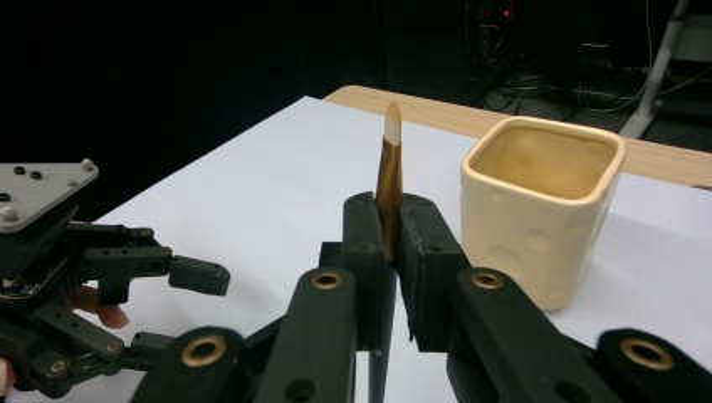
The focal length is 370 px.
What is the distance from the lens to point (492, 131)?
0.846ft

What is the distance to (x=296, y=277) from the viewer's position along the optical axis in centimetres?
33.3

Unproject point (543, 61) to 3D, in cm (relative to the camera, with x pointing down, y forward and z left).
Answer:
(-69.3, 180.1, -93.2)

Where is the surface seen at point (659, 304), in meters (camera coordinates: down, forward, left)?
(0.072, 0.251, -0.210)

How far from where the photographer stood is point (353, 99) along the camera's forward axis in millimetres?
642

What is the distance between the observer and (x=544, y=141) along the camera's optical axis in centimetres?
26.0

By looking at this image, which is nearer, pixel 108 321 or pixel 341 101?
pixel 108 321

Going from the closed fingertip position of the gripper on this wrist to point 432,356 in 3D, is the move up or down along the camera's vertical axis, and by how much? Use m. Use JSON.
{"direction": "down", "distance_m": 0.103}

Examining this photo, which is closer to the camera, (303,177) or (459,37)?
(303,177)

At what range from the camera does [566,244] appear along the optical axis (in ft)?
0.69

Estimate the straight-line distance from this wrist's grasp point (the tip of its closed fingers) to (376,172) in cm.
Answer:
32.5

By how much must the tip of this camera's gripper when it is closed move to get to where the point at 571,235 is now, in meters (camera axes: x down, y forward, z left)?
(0.013, 0.092, -0.113)

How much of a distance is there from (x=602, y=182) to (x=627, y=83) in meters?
1.93

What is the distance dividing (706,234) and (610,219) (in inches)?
2.46

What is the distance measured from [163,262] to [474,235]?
0.21 m

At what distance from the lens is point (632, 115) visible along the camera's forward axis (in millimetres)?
1487

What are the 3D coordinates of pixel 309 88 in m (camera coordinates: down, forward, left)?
(-0.479, 1.551, 0.194)

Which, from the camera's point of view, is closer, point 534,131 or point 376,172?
point 534,131

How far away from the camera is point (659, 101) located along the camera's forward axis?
1.46 m

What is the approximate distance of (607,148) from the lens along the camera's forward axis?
231mm

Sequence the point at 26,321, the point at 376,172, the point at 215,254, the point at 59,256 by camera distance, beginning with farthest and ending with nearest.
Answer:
1. the point at 376,172
2. the point at 215,254
3. the point at 59,256
4. the point at 26,321

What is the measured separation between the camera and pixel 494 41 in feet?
5.93

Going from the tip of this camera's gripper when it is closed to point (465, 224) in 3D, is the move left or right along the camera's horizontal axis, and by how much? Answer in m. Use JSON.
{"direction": "right", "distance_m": 0.068}

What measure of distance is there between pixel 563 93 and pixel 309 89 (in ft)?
3.90

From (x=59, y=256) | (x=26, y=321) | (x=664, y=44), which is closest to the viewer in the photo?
(x=26, y=321)

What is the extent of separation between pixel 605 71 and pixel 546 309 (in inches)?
79.96

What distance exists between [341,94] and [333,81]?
1044 millimetres
